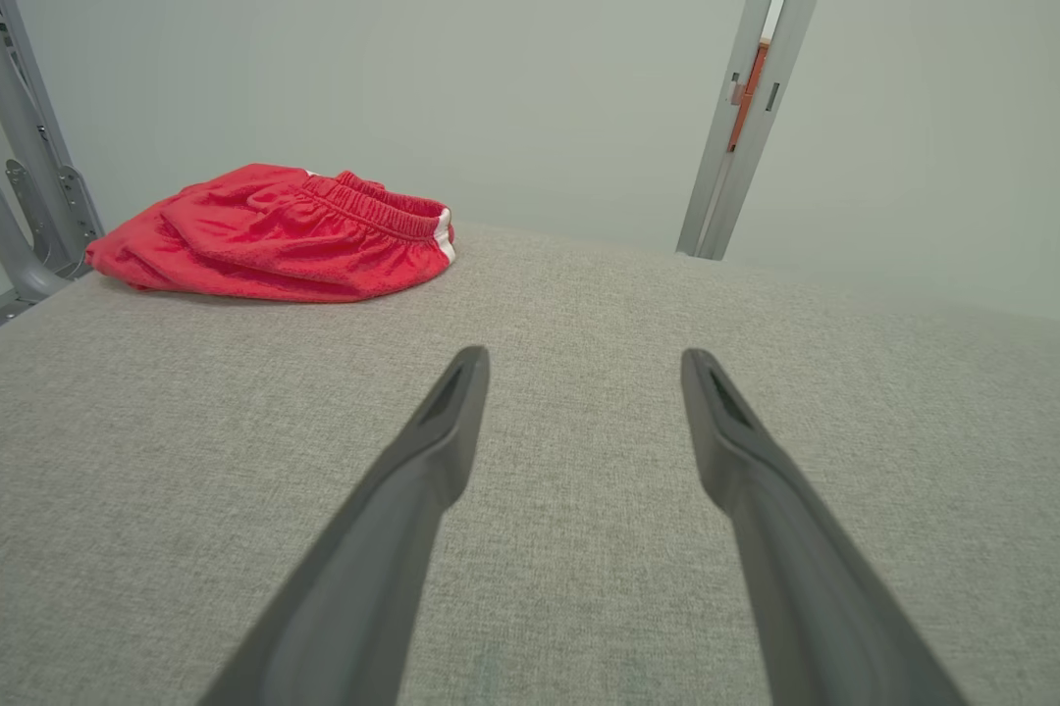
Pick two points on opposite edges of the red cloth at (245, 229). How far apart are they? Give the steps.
Actual span: about 21.4 cm
Endpoints: (128, 220), (451, 246)
Span in pixels = sqrt((451 - 128)^2 + (246 - 220)^2) = 324 px
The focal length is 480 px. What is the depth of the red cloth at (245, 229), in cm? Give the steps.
Distance = focal length * actual span / span in pixels = 480 * 21.4 / 324 = 31.7 cm
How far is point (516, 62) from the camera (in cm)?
62.7
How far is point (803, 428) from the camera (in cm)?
25.8
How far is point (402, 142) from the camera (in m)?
0.692
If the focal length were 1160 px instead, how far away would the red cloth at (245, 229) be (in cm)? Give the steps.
Distance = focal length * actual span / span in pixels = 1160 * 21.4 / 324 = 76.6 cm
